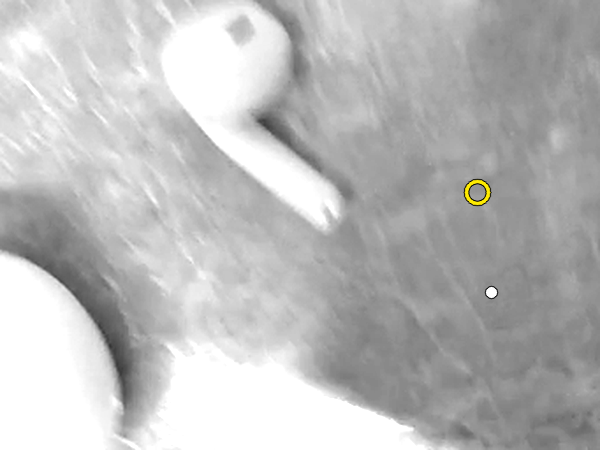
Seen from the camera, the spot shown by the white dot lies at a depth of 9.4 centimeters.
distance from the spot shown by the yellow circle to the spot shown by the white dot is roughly 1.4 centimeters
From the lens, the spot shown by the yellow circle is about 9.1 centimeters away.
